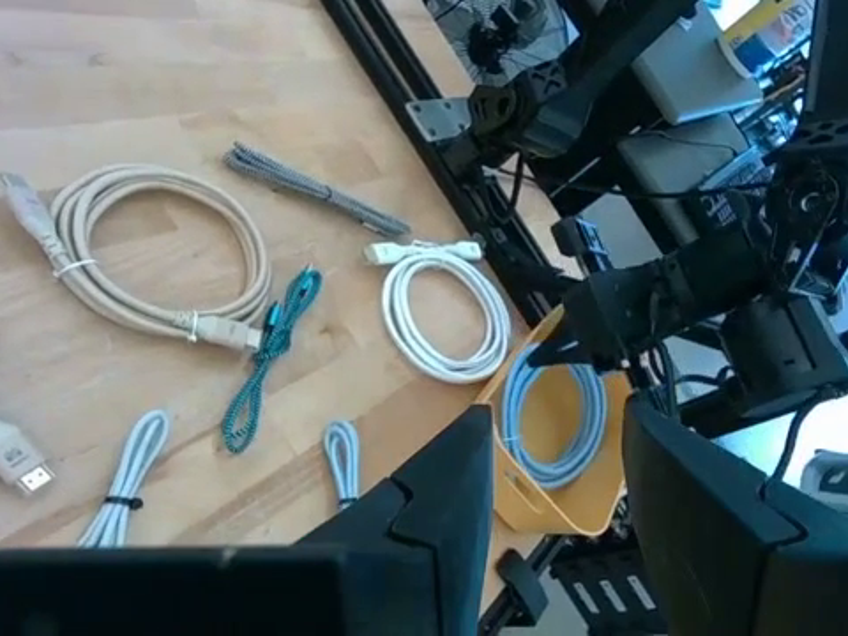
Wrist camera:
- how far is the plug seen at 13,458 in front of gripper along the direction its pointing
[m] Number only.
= 0.154
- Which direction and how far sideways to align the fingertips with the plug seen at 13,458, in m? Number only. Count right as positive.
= -0.264
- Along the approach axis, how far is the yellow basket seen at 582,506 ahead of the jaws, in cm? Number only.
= 31.6
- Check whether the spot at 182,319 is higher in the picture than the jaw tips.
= Yep
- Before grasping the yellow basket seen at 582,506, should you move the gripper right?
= Yep
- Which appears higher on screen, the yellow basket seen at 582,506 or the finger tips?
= The finger tips
